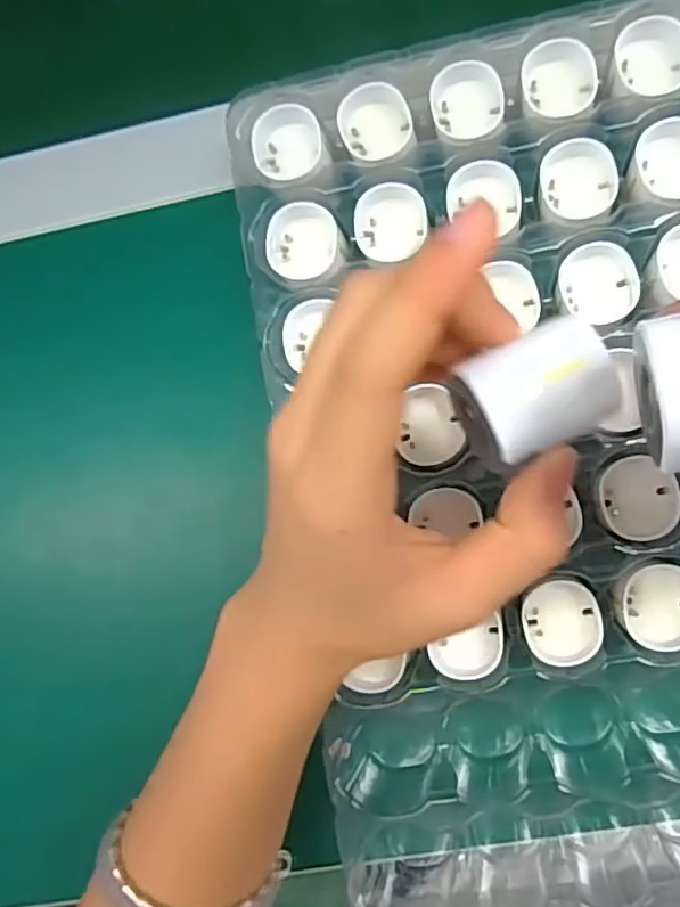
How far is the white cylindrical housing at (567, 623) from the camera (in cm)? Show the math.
Endpoints: (562, 578), (562, 668)
Actual span ≈ 3.4 cm
Span in pixels = 668 - 578 = 90 px
Focal length ≈ 700 px
Depth = focal length · actual span / span in pixels = 700 · 3.4 / 90 = 26.4 cm
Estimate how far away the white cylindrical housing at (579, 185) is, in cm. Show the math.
Endpoints: (579, 137), (579, 222)
Actual span ≈ 3.3 cm
Span in pixels = 222 - 137 = 85 px
Depth = focal length · actual span / span in pixels = 700 · 3.3 / 85 = 27.2 cm
